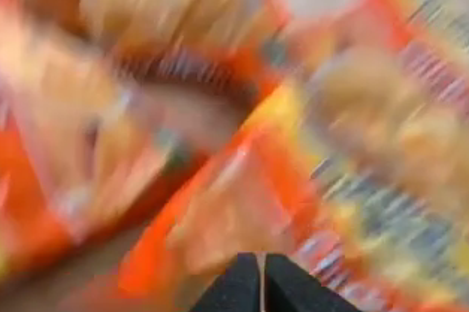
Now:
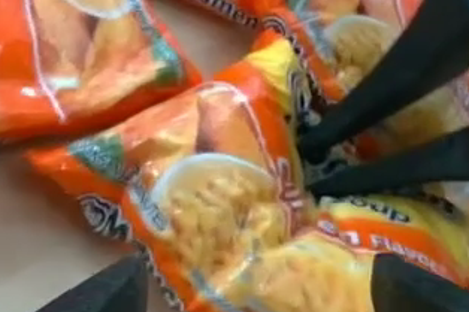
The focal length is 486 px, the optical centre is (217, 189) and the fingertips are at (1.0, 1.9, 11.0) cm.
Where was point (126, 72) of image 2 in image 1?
[135, 170]
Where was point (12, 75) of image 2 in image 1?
[26, 205]
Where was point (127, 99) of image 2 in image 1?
[143, 195]
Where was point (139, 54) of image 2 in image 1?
[143, 149]
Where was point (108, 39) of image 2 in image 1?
[111, 143]
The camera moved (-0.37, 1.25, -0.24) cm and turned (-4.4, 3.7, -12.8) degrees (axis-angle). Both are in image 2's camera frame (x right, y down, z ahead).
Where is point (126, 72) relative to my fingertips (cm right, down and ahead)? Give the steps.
Match in image 1: (135, 170)
Lens distortion: small
With the camera's turn undone = (135, 170) rotated by (4.4, -3.7, 12.8) degrees = (112, 111)
Parallax in y = 111 - 72 = 39 px
Pixels from centre = 111 - 189 = -78 px
Depth = (focal length * move down - pixels from centre * move ahead) / parallax = (486 * 1.25 - (-78) * (-0.24)) / 39 = (607.5 - 18.72) / 39 = 588.78 / 39 = 15.1 cm
Right of the camera = (x - centre x) * depth / focal length = (126 - 217) * 15.1 / 486 = -2.8 cm
Down from the camera = (y - centre y) * depth / focal length = (72 - 189) * 15.1 / 486 = -3.6 cm
Offset = (right, down, depth) - fingertips = (-2.8, -3.6, 15.1) - (1.0, 1.9, 11.0) = (-3.8, -5.5, 4.1) cm
Between the fingers? no
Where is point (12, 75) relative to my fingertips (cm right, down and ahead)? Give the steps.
Match in image 1: (26, 205)
Lens distortion: small
With the camera's turn undone = (26, 205) rotated by (4.4, -3.7, 12.8) degrees = (-6, 120)
Parallax in y = 120 - 75 = 45 px
Pixels from centre = 120 - 189 = -69 px
Depth = (focal length * move down - pixels from centre * move ahead) / parallax = (486 * 1.25 - (-69) * (-0.24)) / 45 = (607.5 - 16.56) / 45 = 590.94 / 45 = 13.1 cm
Right of the camera = (x - centre x) * depth / focal length = (12 - 217) * 13.1 / 486 = -5.5 cm
Down from the camera = (y - centre y) * depth / focal length = (75 - 189) * 13.1 / 486 = -3.1 cm
Offset = (right, down, depth) - fingertips = (-5.5, -3.1, 13.1) - (1.0, 1.9, 11.0) = (-6.5, -5.0, 2.1) cm
Between the fingers? no
